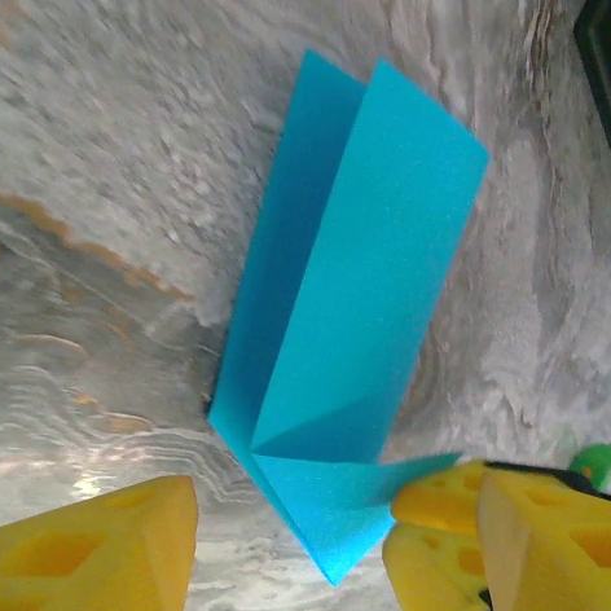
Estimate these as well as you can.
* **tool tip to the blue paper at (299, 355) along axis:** 55 mm
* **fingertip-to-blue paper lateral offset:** left 10 mm
